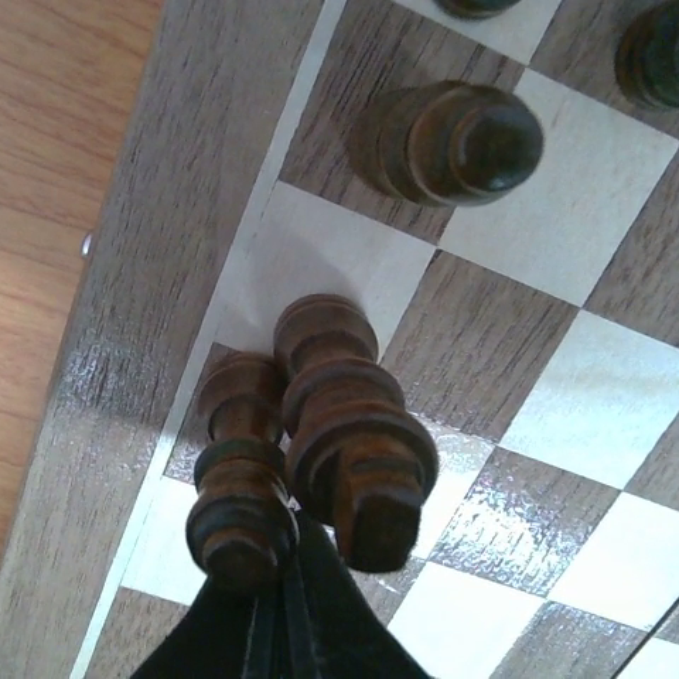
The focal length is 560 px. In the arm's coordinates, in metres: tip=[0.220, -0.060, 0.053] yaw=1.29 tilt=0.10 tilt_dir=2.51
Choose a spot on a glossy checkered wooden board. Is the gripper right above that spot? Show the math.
Glossy checkered wooden board: pixel (555, 321)
Spot straight below the gripper: (278, 483)
Offset right in the image ≈ 0.051 m
Offset up in the image ≈ 0.033 m
Image right, in the arm's axes = (cos(yaw), sin(yaw)) = (cos(1.29), sin(1.29)) = (0.277, 0.961)
Image up, in the arm's axes = (-sin(yaw), cos(yaw)) = (-0.961, 0.277)
Move = offset right × image right + offset up × image up = 0.051 × (0.277, 0.961) + 0.033 × (-0.961, 0.277) = (-0.018, 0.058) m
Goal = tip + move = (0.220, -0.060) + (-0.018, 0.058) = (0.202, -0.002) m
Length of the move = √((-0.018)² + 0.058²) = 0.061 m
Lined up (within 0.02 m)? 0.061 ≥ 0.02, so no
